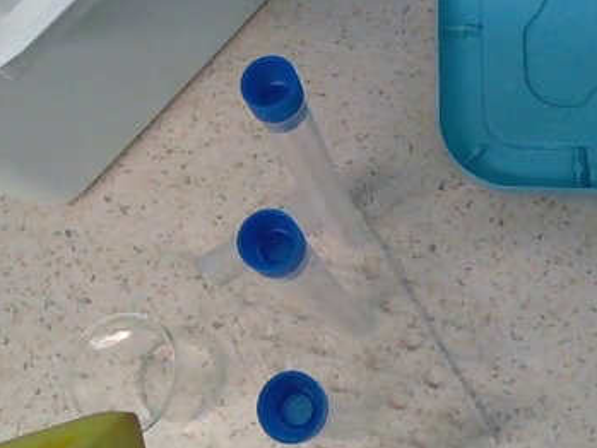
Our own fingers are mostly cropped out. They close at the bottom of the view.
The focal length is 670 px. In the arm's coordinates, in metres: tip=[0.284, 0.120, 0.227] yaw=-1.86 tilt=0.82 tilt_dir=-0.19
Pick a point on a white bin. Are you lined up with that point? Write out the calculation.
White bin: pixel (76, 88)
Going straight down, the gripper lands at: (430, 442)
Gap right in the image ≈ -0.149 m
Gap up in the image ≈ 0.148 m
Image right, in the arm's axes = (cos(yaw), sin(yaw)) = (cos(-1.86), sin(-1.86)) = (-0.285, -0.958)
Image up, in the arm's axes = (-sin(yaw), cos(yaw)) = (0.958, -0.285)
Move = gap right * image right + gap up * image up = -0.149 * (-0.285, -0.958) + 0.148 * (0.958, -0.285) = (0.184, 0.101) m
New position = tip + move = (0.284, 0.120) + (0.184, 0.101) = (0.468, 0.221) m
Length of the move = sqrt(0.184^2 + 0.101^2) = 0.210 m
Lined up (within 0.02 m)? 0.210 >= 0.02, so no
